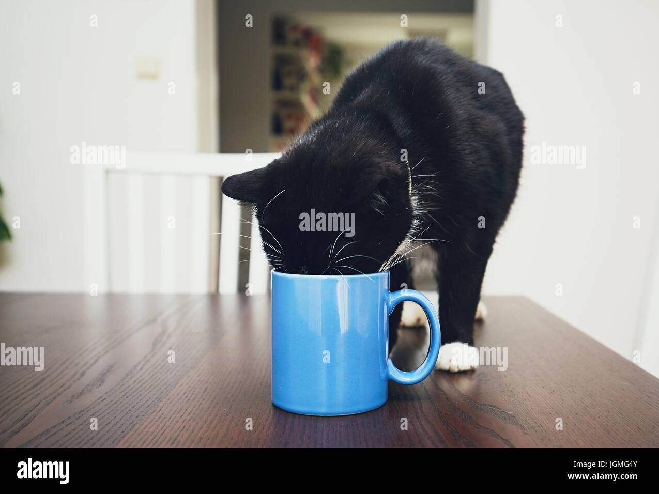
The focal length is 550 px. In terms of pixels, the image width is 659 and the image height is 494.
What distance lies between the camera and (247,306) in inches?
40.2

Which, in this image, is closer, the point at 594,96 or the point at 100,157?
the point at 100,157

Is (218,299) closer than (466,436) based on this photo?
No

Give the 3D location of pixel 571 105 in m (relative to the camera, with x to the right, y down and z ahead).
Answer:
(1.04, -0.61, 2.38)

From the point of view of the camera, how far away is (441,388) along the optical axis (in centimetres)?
57

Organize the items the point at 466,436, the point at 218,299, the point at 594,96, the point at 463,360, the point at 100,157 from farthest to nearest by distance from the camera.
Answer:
the point at 594,96 > the point at 100,157 > the point at 218,299 > the point at 463,360 > the point at 466,436

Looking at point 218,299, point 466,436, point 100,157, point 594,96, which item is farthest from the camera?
point 594,96

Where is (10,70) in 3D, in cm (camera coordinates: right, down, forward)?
(-147, -81, 254)

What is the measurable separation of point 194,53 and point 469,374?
2279 mm

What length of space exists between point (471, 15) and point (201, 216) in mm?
4916

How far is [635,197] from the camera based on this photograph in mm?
2379

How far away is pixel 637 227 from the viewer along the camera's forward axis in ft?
7.82

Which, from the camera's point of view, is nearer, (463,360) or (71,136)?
(463,360)

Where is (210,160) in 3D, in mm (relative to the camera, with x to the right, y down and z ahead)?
(-289, -209, 1341)

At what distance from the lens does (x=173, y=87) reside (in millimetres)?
2522

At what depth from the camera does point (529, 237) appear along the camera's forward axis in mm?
2441

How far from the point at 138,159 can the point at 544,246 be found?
1.80 meters

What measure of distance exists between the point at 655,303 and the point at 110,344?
86 cm

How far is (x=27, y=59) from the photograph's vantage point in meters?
2.53

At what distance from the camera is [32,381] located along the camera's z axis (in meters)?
0.58

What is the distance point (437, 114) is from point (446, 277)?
224mm

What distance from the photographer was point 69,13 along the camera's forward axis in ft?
8.26

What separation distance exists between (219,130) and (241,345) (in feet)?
14.2
